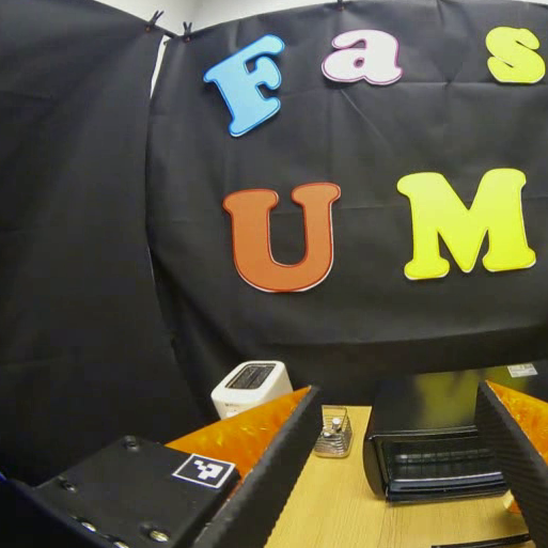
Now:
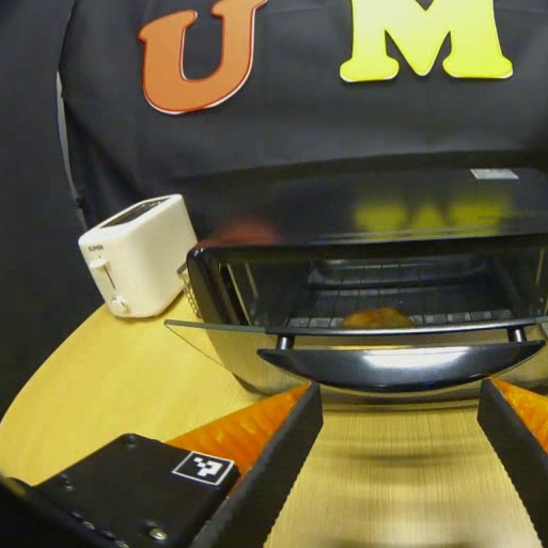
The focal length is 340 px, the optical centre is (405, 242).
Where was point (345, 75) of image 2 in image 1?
[408, 274]
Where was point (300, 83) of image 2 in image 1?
[372, 276]
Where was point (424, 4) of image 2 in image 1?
[467, 203]
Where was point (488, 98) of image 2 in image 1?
[517, 285]
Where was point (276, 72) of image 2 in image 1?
[351, 264]
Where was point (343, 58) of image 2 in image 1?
[406, 258]
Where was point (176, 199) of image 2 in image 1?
[280, 366]
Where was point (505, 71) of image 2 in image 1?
[530, 260]
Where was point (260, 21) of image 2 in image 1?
[336, 216]
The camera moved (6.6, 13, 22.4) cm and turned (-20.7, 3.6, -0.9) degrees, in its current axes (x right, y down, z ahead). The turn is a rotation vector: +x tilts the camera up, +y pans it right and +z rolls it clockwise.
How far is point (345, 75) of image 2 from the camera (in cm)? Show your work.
Same point in image 1: (408, 274)
Lens distortion: too large to triangulate
Depth ≈ 51.1 cm
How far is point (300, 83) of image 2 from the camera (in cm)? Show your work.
Same point in image 1: (372, 276)
Lens distortion: too large to triangulate
Depth ≈ 50.9 cm
